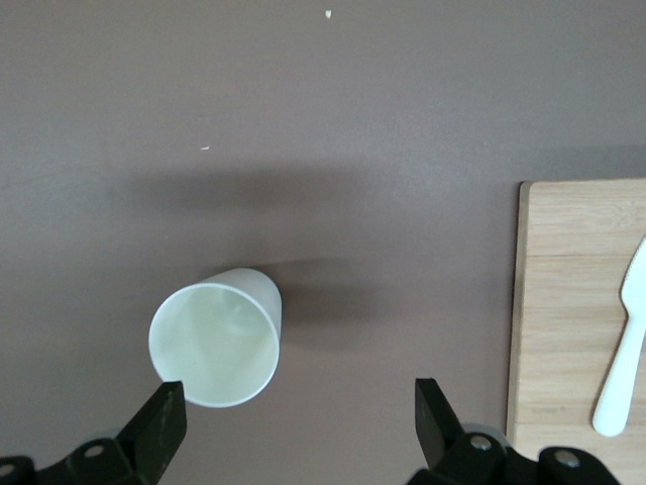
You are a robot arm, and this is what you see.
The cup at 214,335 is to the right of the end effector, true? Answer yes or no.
no
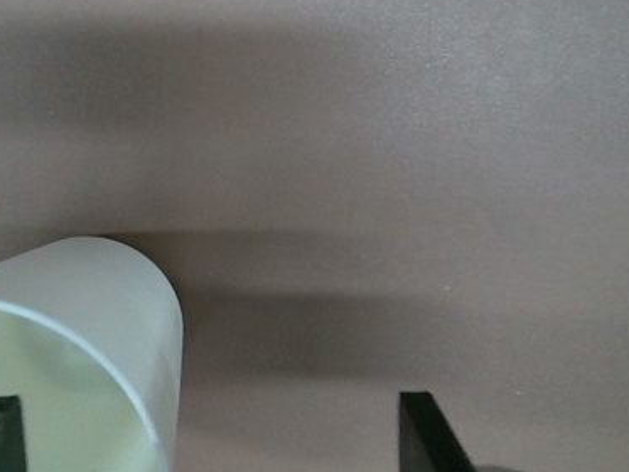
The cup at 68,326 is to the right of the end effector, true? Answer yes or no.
no
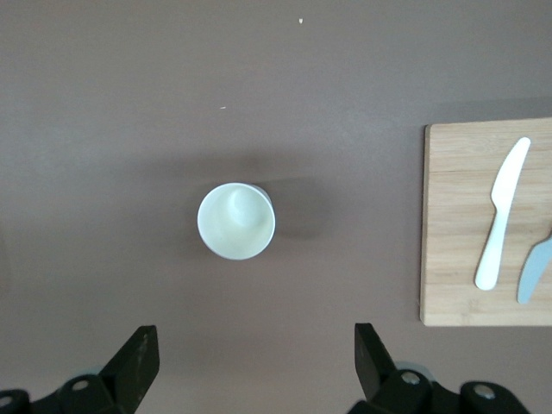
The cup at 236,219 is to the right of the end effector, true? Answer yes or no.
no
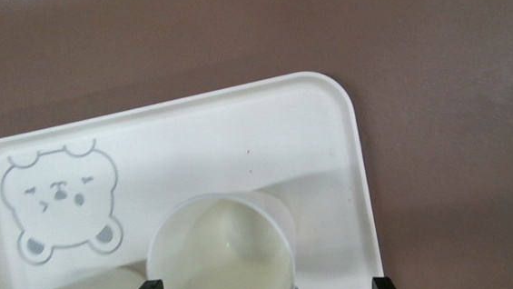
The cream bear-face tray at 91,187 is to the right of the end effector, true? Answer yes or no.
no
